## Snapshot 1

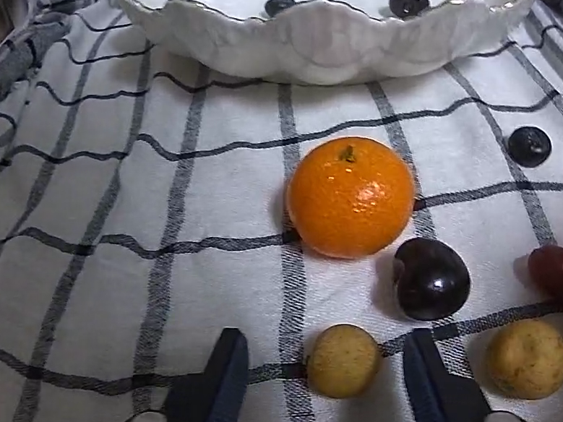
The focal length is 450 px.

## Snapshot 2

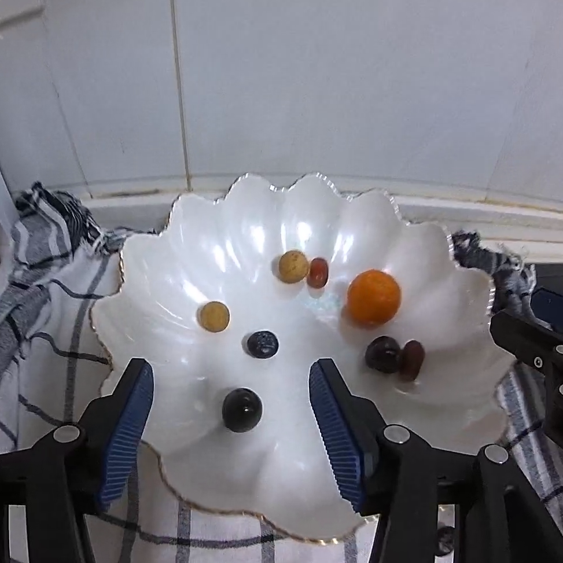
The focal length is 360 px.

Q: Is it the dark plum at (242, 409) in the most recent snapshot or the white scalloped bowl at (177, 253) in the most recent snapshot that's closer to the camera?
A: the dark plum
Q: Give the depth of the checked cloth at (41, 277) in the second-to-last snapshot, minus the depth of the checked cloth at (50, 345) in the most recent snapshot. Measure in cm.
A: -9.5 cm
